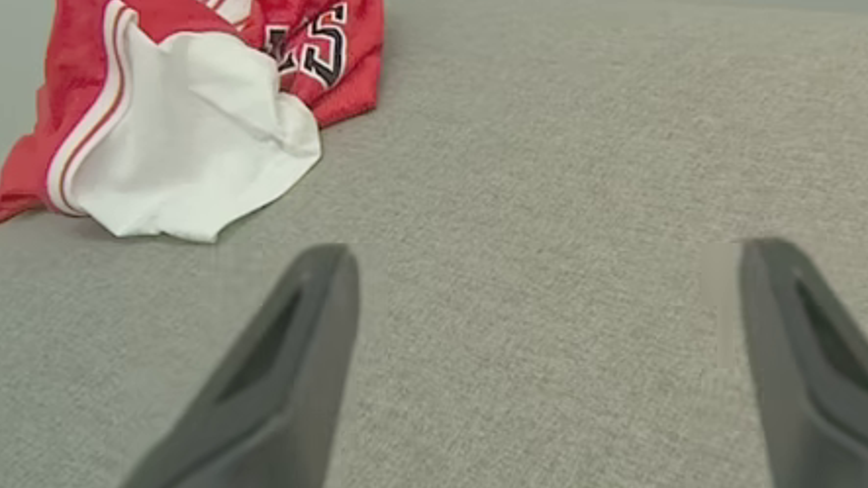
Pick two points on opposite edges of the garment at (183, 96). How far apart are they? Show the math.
Real size ~ 16.1 cm
Opposite edges: (38, 96), (375, 96)
Size in pixels = 375 - 38 = 337 px
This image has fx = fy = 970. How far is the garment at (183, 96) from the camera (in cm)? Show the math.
Distance = focal length * real size / size in pixels = 970 * 16.1 / 337 = 46.3 cm
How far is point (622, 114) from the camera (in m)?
0.425
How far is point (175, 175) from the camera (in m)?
0.457
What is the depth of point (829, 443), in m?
0.082
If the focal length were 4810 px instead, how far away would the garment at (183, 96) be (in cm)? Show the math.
Distance = focal length * real size / size in pixels = 4810 * 16.1 / 337 = 229.8 cm
